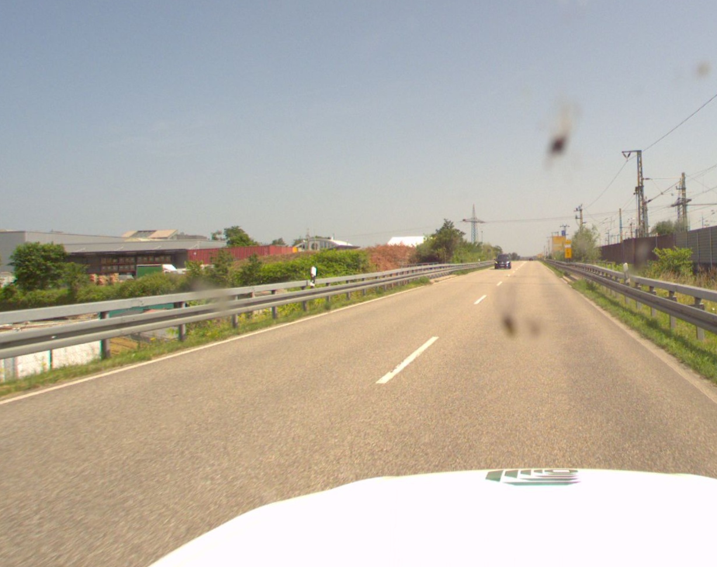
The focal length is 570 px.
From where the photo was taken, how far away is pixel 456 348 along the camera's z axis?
32.1 feet

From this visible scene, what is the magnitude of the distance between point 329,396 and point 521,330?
5.96m

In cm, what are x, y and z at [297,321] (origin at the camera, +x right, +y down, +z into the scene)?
(-128, 91, 1498)

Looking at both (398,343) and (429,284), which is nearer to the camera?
(398,343)

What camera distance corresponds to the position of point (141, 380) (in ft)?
28.1

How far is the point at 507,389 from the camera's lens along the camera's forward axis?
21.0ft

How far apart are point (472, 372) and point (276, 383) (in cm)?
244

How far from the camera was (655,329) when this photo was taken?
964 cm

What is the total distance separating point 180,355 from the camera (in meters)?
10.4

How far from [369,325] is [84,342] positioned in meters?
5.68

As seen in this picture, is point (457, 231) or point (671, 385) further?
point (457, 231)

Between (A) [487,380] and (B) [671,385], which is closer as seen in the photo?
(B) [671,385]

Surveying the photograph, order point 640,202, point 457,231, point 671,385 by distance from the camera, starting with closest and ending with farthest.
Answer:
point 671,385, point 640,202, point 457,231

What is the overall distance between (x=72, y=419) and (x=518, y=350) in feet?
18.9

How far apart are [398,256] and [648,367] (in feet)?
175

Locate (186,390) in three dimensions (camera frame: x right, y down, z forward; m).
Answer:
(-1.86, 1.22, 7.61)

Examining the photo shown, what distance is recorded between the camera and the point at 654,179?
43.9 m

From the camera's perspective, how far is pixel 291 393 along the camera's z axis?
280 inches

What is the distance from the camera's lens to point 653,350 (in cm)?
819

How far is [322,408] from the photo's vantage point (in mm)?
6325

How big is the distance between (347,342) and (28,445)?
18.9 feet

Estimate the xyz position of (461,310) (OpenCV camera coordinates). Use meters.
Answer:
(3.06, 0.80, 16.46)

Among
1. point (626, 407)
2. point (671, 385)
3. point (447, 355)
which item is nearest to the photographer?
point (626, 407)
